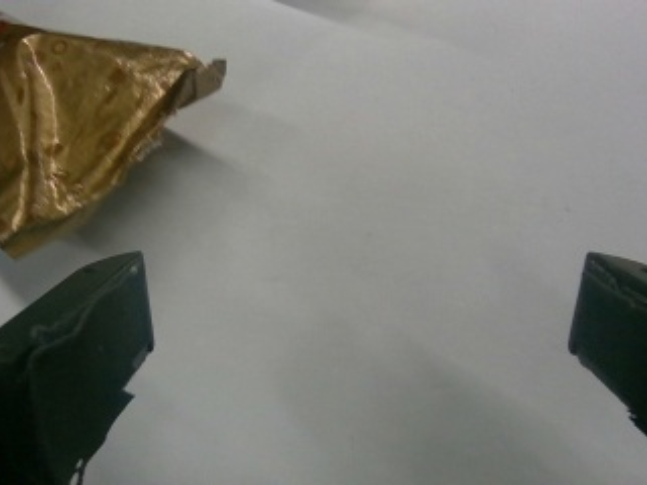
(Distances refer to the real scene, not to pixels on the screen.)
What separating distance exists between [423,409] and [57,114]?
149 mm

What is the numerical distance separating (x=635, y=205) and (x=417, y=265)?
8.5 cm

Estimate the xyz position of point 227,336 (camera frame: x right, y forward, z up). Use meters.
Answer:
(-0.030, 0.136, -0.029)

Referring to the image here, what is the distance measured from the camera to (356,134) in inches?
7.03

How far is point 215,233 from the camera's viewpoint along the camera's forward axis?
0.156 meters

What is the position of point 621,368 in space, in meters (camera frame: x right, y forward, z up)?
(0.054, 0.079, -0.023)

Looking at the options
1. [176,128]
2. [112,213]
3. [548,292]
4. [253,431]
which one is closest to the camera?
[253,431]

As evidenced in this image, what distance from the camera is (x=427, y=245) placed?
0.494 ft

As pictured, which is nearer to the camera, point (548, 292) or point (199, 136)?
point (548, 292)

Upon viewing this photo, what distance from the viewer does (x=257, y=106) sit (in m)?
0.190

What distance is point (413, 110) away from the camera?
18.5cm

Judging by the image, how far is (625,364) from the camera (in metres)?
0.078

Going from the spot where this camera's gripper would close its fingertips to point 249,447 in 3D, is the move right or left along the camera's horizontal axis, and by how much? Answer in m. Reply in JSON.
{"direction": "left", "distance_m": 0.028}

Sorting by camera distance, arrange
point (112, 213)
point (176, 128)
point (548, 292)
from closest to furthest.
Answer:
point (548, 292), point (112, 213), point (176, 128)

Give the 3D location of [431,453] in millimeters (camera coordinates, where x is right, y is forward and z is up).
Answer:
(29, 117, -57)

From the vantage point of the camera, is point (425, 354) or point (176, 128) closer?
point (425, 354)

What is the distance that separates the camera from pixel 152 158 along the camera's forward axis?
17.4 centimetres

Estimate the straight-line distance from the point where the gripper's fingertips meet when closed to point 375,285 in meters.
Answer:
0.033

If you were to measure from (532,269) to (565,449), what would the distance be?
0.054m

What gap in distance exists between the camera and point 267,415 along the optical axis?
4.86 inches

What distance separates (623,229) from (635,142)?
0.044m

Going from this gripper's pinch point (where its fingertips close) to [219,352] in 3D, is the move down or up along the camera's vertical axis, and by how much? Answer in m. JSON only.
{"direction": "down", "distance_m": 0.025}

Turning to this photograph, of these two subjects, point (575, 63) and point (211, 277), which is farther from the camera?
point (575, 63)

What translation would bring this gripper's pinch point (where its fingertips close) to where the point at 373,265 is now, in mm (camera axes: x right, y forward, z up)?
(9, 35, 1)

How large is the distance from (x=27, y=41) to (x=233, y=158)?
0.272 ft

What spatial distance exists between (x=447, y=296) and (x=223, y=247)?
0.253 feet

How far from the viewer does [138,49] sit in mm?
153
